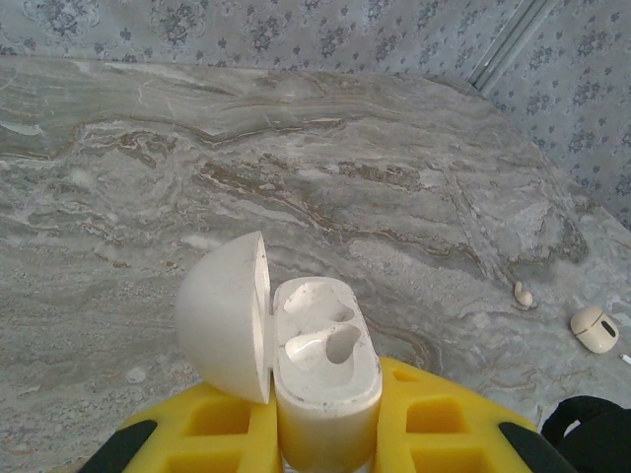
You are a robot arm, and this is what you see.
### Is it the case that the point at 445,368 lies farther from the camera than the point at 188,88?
nope

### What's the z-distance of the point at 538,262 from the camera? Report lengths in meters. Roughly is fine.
0.48 metres

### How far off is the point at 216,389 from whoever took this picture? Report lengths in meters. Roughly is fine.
0.07 metres

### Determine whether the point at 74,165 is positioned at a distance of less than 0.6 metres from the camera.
yep

